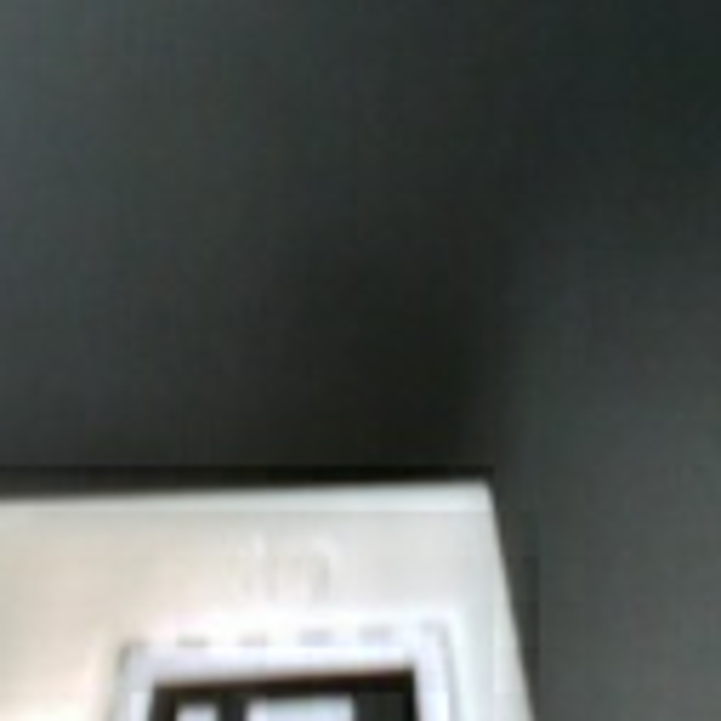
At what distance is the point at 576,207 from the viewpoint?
10.1 cm

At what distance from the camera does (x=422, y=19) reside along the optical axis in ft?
0.324

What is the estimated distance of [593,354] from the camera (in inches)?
4.08

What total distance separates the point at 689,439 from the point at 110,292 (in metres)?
0.068

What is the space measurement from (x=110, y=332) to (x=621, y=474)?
6.1 centimetres

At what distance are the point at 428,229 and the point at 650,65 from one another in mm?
26

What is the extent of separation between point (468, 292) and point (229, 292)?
0.028 meters

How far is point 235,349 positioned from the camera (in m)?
0.106

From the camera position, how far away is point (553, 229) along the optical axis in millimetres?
102

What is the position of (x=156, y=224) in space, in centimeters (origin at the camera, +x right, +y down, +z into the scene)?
(-2.4, -0.9, 10.4)

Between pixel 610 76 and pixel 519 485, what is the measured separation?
28 mm

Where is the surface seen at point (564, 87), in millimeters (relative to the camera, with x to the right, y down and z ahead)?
(22, -17, 99)

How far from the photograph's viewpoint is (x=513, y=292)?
4.05 inches

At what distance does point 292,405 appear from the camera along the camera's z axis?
10.6 cm

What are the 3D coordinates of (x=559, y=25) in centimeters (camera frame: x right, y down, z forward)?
(2.2, -2.0, 9.8)

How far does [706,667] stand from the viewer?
109mm

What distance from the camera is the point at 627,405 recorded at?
10.4cm
